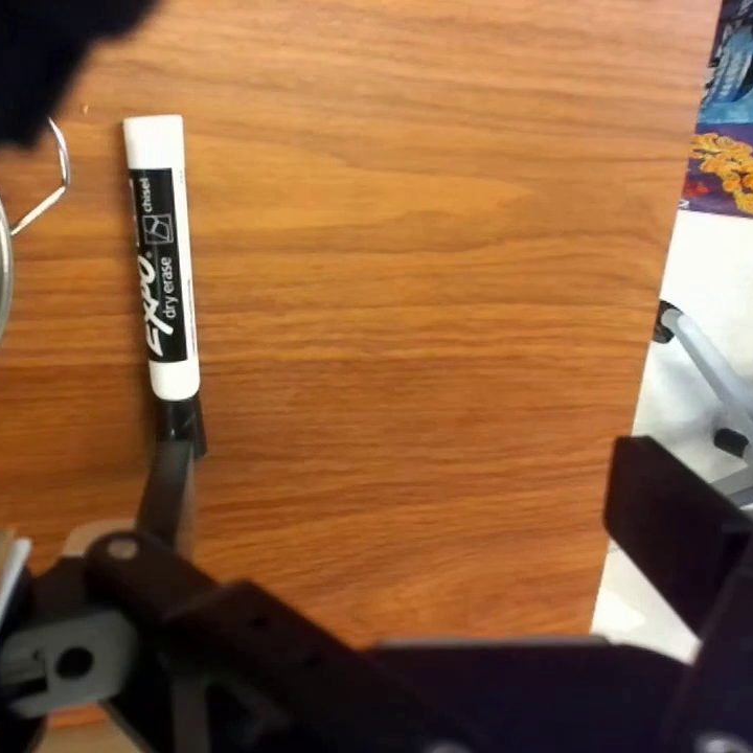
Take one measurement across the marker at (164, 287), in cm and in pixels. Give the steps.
True size ≈ 1.6 cm
Opposite edges: (140, 289), (192, 285)
Size in pixels = √((192 − 140)² + (289 − 285)²) = 52 px
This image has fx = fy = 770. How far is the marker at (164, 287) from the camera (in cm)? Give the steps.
Distance = focal length × true size ÷ size in pixels = 770 × 1.6 ÷ 52 = 23.7 cm
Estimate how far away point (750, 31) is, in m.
0.790
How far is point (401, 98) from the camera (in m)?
0.265
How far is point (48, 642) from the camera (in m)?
0.101
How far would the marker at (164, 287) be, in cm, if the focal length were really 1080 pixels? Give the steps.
Distance = focal length × true size ÷ size in pixels = 1080 × 1.6 ÷ 52 = 33.2 cm
